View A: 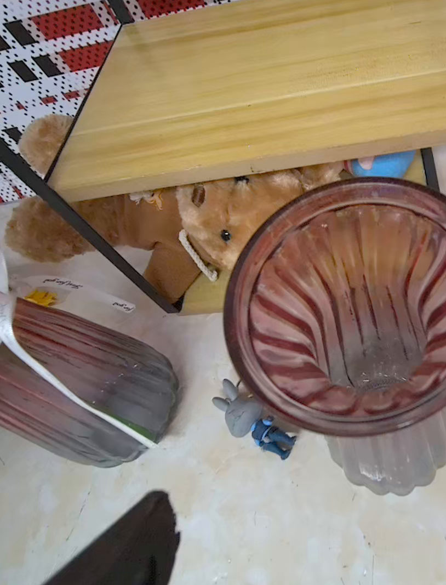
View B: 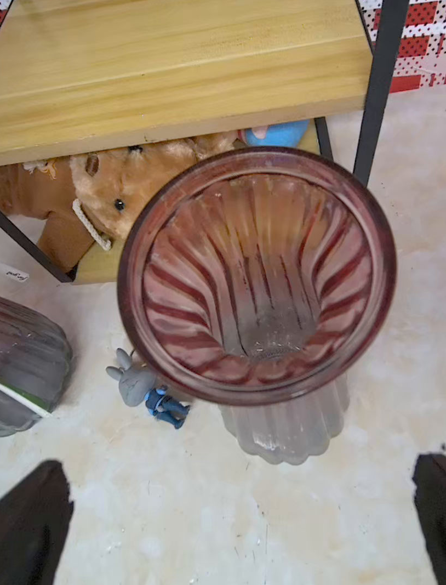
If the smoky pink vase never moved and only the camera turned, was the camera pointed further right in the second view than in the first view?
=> yes
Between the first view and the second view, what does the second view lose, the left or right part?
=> left
